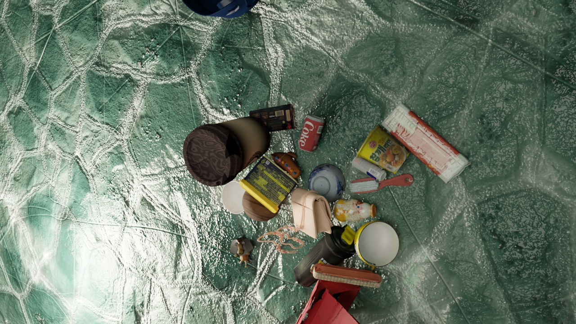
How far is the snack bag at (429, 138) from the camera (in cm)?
102.4
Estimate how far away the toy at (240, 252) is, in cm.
131.5
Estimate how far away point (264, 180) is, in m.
1.156
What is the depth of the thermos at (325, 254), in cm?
115.8
